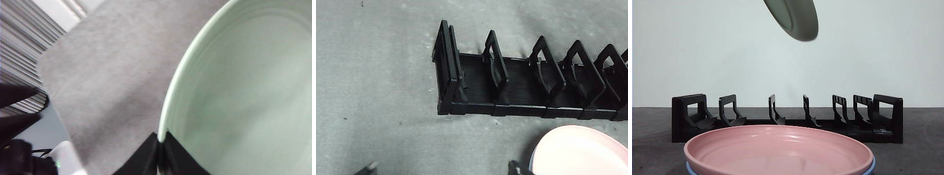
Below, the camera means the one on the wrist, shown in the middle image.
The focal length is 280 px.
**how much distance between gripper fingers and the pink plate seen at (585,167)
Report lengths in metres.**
0.345

